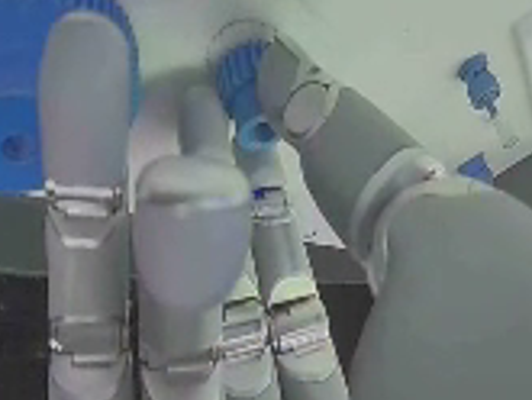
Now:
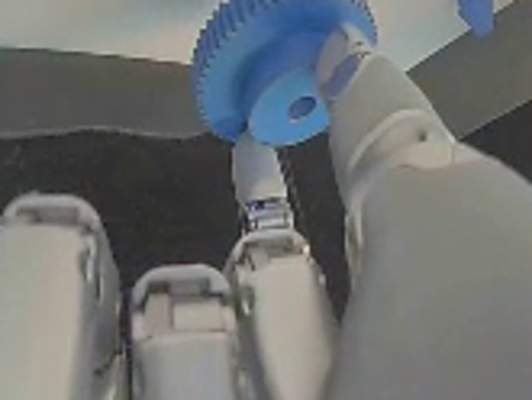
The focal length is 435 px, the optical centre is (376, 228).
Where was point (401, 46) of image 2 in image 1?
hidden
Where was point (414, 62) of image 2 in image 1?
hidden
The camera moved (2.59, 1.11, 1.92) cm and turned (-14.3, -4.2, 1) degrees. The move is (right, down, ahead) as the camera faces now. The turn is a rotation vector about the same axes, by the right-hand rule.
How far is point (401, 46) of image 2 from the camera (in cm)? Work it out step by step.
Same point in image 1: hidden, so can't triangulate
Estimated depth ≈ 29.5 cm
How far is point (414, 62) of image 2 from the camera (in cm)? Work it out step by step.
Same point in image 1: hidden, so can't triangulate
Estimated depth ≈ 33.4 cm
